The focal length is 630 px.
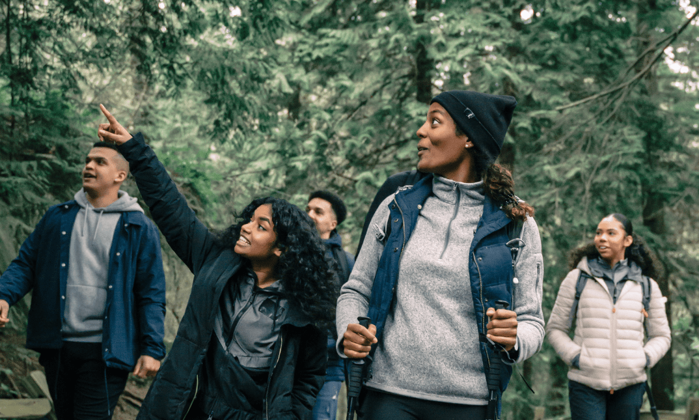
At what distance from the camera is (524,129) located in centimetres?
1104

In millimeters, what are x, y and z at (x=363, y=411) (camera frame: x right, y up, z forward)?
(59, -856, 2674)

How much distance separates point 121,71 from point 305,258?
6927mm

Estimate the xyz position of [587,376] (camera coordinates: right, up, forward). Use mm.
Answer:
(2141, -1494, 5676)

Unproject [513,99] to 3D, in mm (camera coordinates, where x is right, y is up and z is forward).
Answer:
(762, 510, 2924)

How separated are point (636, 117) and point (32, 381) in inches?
397

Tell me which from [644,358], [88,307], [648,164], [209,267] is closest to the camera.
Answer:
[209,267]

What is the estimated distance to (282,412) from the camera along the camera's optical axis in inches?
126

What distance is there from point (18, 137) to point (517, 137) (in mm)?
8339

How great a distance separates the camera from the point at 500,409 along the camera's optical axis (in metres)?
2.56

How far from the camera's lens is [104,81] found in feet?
51.4

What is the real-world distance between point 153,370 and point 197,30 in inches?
171

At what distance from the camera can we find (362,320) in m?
2.47

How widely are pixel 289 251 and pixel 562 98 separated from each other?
8478 millimetres

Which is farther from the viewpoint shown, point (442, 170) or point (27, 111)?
point (27, 111)

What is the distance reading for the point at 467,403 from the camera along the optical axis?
8.14ft

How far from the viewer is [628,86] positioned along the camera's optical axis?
27.1 feet

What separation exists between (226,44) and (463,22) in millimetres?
4451

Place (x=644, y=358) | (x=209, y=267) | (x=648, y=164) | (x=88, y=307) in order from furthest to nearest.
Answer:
(x=648, y=164)
(x=644, y=358)
(x=88, y=307)
(x=209, y=267)

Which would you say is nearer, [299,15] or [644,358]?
[644,358]

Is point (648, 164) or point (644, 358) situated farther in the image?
point (648, 164)

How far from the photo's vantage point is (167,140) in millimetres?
12859

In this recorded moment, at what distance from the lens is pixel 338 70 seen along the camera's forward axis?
12062mm
